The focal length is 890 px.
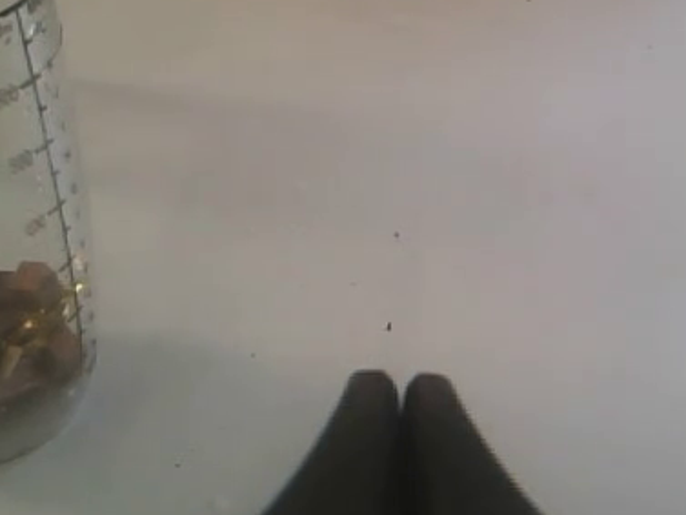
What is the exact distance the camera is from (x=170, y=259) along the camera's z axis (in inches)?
14.87

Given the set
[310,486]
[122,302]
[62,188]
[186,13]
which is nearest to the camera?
[310,486]

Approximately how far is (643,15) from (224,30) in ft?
0.887

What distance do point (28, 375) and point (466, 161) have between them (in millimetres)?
238

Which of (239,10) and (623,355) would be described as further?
(239,10)

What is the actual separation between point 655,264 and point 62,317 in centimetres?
24.2

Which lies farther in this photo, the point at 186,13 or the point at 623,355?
the point at 186,13

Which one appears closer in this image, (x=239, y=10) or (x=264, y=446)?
(x=264, y=446)

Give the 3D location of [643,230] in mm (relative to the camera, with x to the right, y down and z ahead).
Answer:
(135, -12, 397)

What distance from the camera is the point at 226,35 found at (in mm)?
541

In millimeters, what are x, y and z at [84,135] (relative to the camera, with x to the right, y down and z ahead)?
(-127, -60, 450)

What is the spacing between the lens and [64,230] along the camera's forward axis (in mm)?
255

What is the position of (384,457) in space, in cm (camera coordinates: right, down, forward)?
(0.4, 2.1, 9.3)

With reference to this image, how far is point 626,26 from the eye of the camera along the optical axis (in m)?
0.562

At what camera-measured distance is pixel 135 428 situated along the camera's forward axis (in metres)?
0.309

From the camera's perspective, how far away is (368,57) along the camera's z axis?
523mm

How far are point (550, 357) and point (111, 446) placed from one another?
159 mm

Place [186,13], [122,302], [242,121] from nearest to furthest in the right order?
[122,302] → [242,121] → [186,13]

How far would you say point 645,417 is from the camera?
31.3 cm

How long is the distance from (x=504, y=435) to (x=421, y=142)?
7.38 inches

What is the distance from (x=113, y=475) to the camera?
11.56 inches

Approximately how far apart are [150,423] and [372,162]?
17.9 centimetres

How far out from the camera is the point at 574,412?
0.316 m
